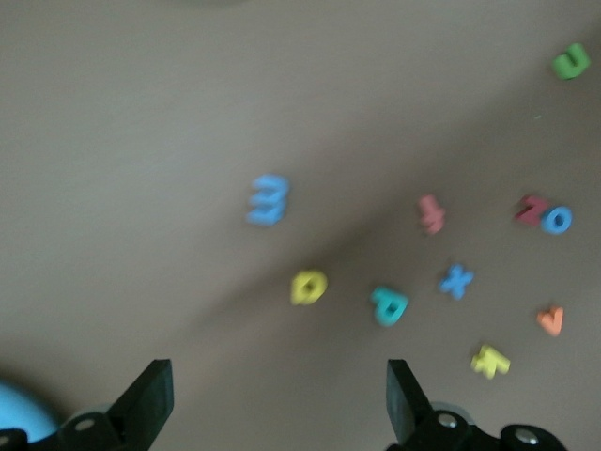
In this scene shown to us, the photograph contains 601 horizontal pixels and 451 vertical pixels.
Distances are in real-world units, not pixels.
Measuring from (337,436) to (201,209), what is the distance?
0.831 feet

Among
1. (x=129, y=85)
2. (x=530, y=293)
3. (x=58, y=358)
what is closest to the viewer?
(x=129, y=85)

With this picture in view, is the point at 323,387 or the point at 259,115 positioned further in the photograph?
the point at 323,387

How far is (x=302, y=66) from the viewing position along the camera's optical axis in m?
0.293

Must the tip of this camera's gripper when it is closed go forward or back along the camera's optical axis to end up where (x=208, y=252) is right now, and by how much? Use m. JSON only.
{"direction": "forward", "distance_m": 0.145}

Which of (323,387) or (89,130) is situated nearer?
(89,130)

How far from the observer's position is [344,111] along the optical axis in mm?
303

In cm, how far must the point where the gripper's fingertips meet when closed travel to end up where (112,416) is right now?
7.1

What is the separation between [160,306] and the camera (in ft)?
1.022

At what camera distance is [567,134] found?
13.05 inches

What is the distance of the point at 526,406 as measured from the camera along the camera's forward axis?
1.229ft

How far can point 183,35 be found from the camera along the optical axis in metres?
0.279

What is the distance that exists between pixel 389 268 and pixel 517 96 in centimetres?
19.0

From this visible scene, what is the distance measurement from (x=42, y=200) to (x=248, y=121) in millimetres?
175

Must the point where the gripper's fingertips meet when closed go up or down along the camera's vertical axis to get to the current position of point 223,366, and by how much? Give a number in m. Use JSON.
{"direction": "down", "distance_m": 0.062}

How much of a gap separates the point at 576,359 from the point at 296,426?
295 mm

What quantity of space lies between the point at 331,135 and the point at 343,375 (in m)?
0.220

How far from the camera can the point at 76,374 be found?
31.2 cm

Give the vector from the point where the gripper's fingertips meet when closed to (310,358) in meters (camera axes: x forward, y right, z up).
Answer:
(0.172, 0.017, -0.057)

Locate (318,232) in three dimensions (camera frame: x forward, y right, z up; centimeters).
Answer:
(31.8, 1.3, -0.3)

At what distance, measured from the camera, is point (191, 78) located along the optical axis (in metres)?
0.285

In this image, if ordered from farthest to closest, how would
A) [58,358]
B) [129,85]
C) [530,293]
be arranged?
[530,293]
[58,358]
[129,85]

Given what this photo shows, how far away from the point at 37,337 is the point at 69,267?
2.66 inches

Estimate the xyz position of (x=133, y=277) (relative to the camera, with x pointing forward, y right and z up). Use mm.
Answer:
(305, -143, -40)

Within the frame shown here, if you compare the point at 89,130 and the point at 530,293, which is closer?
the point at 89,130

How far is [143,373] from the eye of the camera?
136 mm

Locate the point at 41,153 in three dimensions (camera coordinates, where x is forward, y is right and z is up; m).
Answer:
(0.281, -0.204, 0.059)
